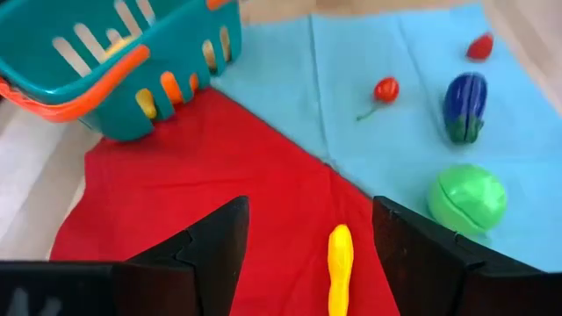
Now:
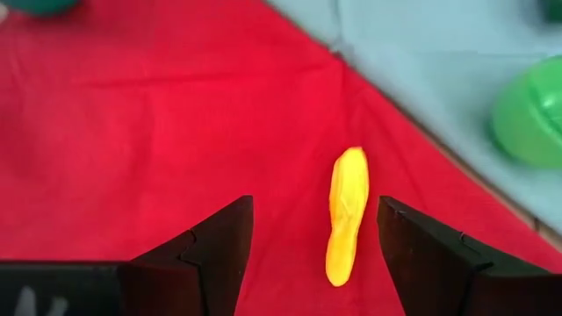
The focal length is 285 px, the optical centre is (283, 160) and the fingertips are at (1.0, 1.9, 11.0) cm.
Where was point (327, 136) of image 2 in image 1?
[323, 219]
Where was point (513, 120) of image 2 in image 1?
[436, 203]
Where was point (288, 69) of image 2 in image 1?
[294, 175]
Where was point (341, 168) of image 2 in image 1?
[333, 238]
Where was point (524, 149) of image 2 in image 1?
[446, 221]
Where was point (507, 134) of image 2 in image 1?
[436, 212]
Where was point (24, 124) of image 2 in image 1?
[108, 214]
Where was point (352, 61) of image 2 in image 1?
[336, 169]
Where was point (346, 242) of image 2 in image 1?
[341, 290]
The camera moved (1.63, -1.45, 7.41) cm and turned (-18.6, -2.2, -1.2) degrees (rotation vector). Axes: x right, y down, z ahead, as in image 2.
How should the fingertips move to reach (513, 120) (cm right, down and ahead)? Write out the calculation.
Match in image 1: (436, 203)
Lens distortion: small
With the camera's turn undone = (436, 203) rotated by (18.6, 2.2, 1.2) degrees = (451, 113)
Disparity in x = 451 - 513 = -62 px
Pixels from centre = 451 - 283 = 168 px
Depth = (focal length * move right - pixels from centre * move ahead) / disparity = (285 * 1.63 - 168 * 7.41) / (-62) = (464.55 - 1244.88) / (-62) = -780.33 / (-62) = 12.6 cm
Right of the camera = (x - centre x) * depth / focal length = (513 - 283) * 12.6 / 285 = 10.2 cm
Down from the camera = (y - centre y) * depth / focal length = (120 - 160) * 12.6 / 285 = -1.8 cm
Offset = (right, down, depth) - fingertips = (10.2, -1.8, 12.6) - (1.0, 1.9, 11.0) = (9.2, -3.7, 1.6) cm
Would closing now pinch that exact spot? no
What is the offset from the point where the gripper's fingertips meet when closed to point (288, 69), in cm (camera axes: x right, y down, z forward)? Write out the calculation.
Match in image 1: (294, 175)
Lens distortion: small
With the camera's turn undone = (294, 175) rotated by (18.6, 2.2, 1.2) degrees = (306, 81)
Disparity in x = 306 - 288 = 18 px
Pixels from centre = 306 - 283 = 23 px
Depth = (focal length * move right - pixels from centre * move ahead) / disparity = (285 * 1.63 - 23 * 7.41) / 18 = (464.55 - 170.43) / 18 = 294.12 / 18 = 16.3 cm
Right of the camera = (x - centre x) * depth / focal length = (288 - 283) * 16.3 / 285 = 0.3 cm
Down from the camera = (y - centre y) * depth / focal length = (69 - 160) * 16.3 / 285 = -5.2 cm
Offset = (right, down, depth) - fingertips = (0.3, -5.2, 16.3) - (1.0, 1.9, 11.0) = (-0.7, -7.1, 5.3) cm
Would closing now pinch that exact spot? no
